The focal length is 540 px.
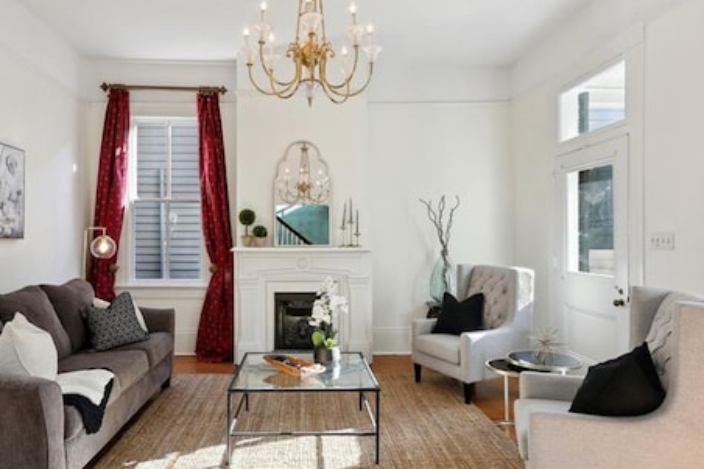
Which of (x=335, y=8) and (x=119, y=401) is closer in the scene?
(x=119, y=401)

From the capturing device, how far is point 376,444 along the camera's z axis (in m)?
3.02

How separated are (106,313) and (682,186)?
3.89 metres

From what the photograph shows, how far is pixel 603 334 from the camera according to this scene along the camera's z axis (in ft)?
14.1

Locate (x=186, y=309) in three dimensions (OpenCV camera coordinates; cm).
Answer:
(-177, 80, 562)

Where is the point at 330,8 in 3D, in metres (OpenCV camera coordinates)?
(-0.17, -1.79, 4.27)

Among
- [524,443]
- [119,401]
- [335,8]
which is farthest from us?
[335,8]

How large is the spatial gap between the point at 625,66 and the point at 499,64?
2083 mm

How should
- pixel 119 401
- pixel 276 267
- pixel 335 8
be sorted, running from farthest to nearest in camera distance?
1. pixel 276 267
2. pixel 335 8
3. pixel 119 401

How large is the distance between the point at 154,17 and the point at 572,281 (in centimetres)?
416

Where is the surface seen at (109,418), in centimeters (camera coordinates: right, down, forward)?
(-136, 103, 293)

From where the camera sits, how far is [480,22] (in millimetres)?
4713

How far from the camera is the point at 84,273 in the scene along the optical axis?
538 centimetres

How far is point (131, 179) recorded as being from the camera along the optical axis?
5642 millimetres

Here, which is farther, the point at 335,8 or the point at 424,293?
the point at 424,293

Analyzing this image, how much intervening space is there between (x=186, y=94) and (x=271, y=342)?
2747 mm

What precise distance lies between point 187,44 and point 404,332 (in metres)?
3.64

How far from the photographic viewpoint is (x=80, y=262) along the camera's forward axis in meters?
5.30

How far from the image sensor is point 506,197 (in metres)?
5.99

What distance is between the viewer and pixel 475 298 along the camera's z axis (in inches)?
181

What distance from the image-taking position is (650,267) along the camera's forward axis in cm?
368

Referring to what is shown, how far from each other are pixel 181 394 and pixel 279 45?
3.25 metres
